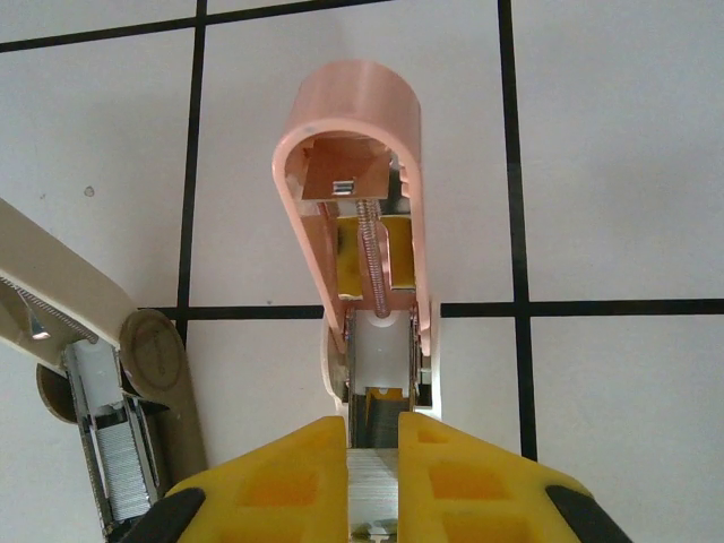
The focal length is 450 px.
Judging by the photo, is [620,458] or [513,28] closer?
[620,458]

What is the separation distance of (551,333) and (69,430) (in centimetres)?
14.7

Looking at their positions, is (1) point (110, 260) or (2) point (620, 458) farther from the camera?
(1) point (110, 260)

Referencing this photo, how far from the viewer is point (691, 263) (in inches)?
4.51

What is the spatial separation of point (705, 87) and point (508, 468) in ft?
0.393

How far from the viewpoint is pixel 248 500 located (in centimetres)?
6.5

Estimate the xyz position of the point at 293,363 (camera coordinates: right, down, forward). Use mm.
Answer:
(-20, 25, 129)

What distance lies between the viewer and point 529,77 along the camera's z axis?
129mm

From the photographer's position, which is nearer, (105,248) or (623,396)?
(623,396)

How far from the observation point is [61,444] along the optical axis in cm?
13.8

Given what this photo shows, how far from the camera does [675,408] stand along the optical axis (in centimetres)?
11.0

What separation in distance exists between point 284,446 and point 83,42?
0.165m

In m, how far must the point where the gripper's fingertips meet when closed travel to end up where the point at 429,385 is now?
0.019

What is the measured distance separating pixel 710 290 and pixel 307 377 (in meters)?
0.109

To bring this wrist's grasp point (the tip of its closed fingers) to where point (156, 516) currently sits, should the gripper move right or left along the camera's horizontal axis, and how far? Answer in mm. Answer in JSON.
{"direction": "left", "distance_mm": 29}

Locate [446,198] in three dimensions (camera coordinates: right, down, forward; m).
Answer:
(0.024, -0.022, 0.128)

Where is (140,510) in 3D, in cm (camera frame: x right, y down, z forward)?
(-5.6, 6.0, 11.3)

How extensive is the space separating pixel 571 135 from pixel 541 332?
56 millimetres

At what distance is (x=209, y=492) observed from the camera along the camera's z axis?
6.3 centimetres

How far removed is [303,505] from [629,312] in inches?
3.84

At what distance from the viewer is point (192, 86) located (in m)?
0.149

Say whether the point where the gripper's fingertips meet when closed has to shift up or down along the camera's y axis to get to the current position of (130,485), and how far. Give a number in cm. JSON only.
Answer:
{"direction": "down", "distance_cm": 1.9}

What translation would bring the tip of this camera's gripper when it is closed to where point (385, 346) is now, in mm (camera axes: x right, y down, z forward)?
(3, -19, 5)

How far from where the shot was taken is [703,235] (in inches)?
4.53

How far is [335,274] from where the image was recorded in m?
0.083
